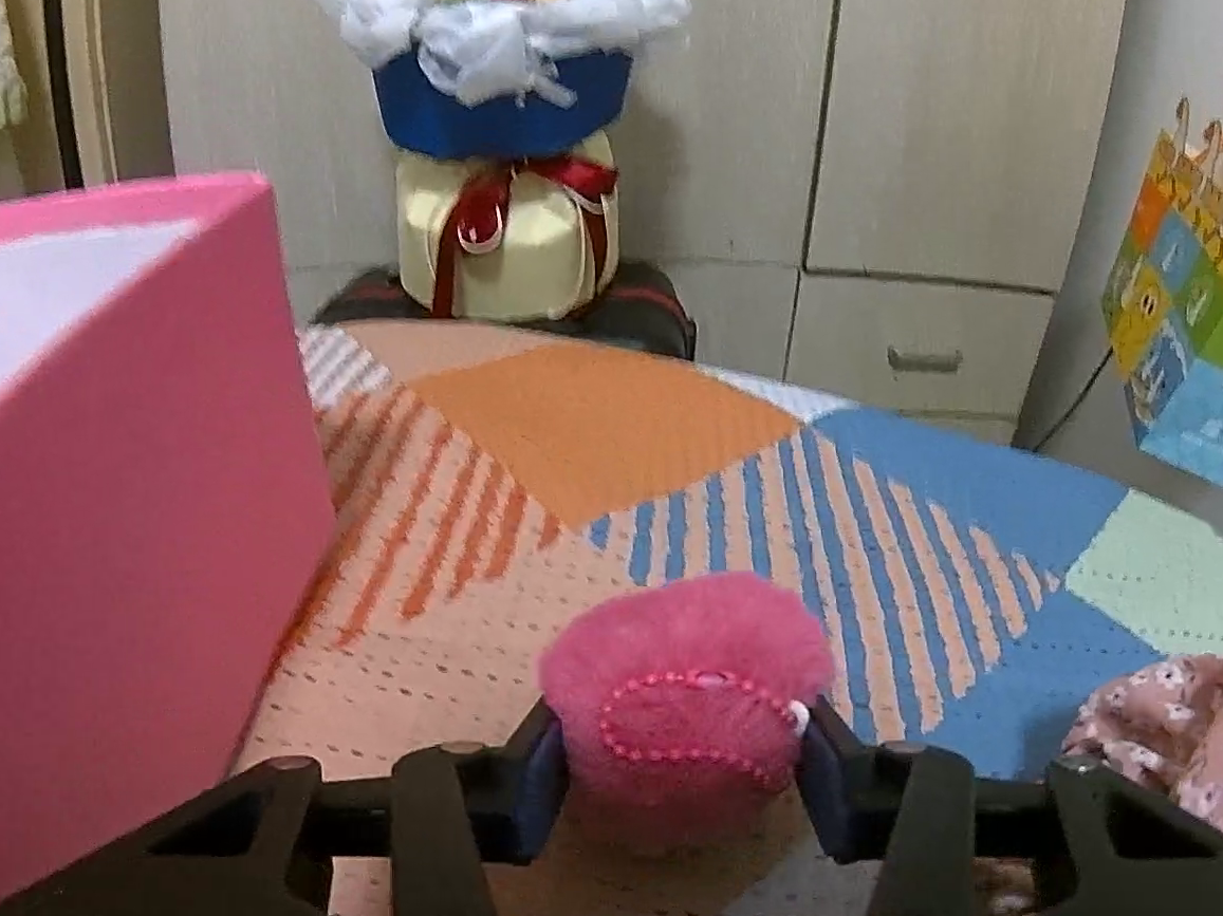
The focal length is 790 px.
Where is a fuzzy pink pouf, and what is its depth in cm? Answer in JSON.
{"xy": [679, 691], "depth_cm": 13.1}
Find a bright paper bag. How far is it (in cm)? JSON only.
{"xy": [1218, 342], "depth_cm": 45.4}
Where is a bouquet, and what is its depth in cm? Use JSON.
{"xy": [499, 36], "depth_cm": 41.6}
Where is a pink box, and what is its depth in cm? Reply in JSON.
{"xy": [66, 554], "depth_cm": 10.1}
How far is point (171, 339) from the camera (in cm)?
12.6
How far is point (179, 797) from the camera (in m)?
0.136
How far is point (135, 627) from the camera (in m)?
0.122
